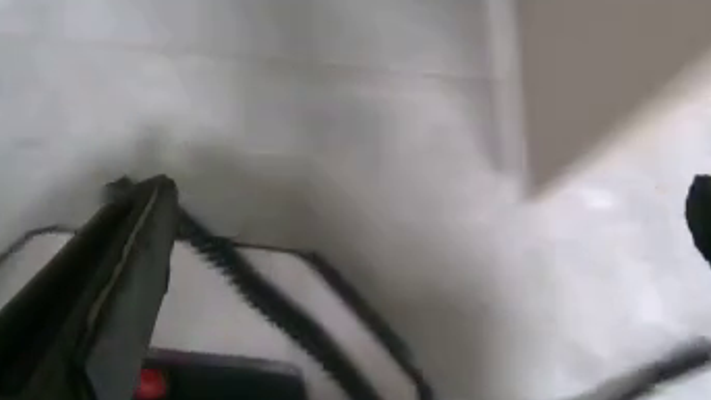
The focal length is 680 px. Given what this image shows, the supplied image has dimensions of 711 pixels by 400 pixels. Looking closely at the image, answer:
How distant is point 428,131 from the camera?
791mm

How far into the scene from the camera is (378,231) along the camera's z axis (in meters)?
0.79

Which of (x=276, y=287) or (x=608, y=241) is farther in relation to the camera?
(x=608, y=241)

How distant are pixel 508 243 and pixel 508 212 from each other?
1.40 inches

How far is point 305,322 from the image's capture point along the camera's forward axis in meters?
0.52

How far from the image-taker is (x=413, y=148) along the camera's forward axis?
2.594 ft

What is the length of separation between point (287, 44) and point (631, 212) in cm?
44.6

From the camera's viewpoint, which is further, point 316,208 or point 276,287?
point 316,208

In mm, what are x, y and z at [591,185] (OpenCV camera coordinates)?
(270, -16, 764)

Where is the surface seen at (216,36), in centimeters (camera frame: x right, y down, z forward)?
(-16.8, -19.8, 83.5)

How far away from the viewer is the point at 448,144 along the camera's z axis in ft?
2.58

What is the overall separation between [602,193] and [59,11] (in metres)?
0.70

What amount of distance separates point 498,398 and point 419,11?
0.46 m

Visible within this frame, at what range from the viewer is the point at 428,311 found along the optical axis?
772 millimetres

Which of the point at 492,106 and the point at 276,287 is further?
the point at 492,106

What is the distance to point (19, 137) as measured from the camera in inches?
34.04

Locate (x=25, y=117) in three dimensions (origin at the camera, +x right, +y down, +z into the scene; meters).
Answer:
(-0.411, -0.103, 0.866)

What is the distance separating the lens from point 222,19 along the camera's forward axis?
32.84 inches

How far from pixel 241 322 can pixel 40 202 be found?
451mm

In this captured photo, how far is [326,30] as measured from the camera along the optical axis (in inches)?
32.10

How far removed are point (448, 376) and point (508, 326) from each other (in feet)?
0.29
